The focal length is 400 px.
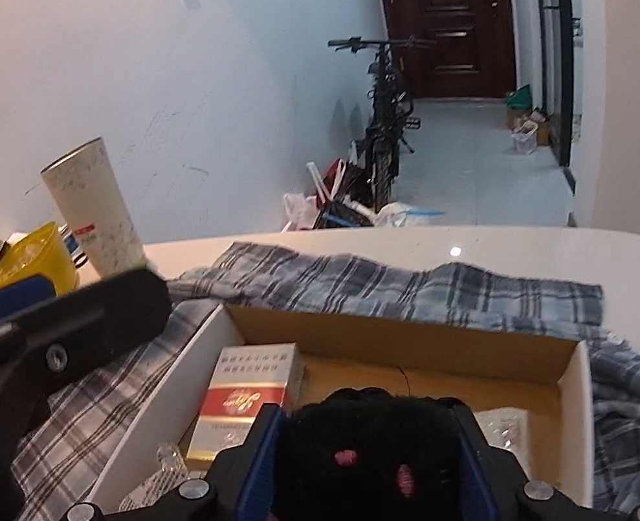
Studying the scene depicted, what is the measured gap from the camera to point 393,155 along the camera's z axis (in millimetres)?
1850

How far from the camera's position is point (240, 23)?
1.328m

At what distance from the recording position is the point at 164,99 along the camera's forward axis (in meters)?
1.029

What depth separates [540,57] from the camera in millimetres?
2240

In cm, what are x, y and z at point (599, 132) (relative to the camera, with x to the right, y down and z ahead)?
(93.1, -47.6, 106.8)

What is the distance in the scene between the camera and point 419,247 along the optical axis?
1.207 feet

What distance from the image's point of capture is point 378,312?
0.979 ft

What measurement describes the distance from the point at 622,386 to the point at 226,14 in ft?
5.084

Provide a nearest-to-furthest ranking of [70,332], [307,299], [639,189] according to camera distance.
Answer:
[70,332]
[307,299]
[639,189]

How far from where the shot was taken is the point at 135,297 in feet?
0.305

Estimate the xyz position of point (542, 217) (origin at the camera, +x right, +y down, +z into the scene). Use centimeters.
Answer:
(104.6, -23.2, 167.8)

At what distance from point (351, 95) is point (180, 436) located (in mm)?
2661

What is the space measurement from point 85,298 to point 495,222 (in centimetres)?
186.2

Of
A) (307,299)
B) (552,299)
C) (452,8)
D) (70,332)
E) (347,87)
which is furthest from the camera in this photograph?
(452,8)

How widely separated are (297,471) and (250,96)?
5.083 ft

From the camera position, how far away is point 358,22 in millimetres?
2651

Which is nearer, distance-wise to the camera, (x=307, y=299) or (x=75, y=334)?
(x=75, y=334)

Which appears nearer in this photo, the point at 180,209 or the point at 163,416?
the point at 163,416

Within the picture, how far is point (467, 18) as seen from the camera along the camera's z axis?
3.069 m

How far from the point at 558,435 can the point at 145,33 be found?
4.028ft

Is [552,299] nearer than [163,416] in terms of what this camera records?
No

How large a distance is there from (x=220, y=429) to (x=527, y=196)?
204.0 cm

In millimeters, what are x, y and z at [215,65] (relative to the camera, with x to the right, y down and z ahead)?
(-370, -682, 1234)
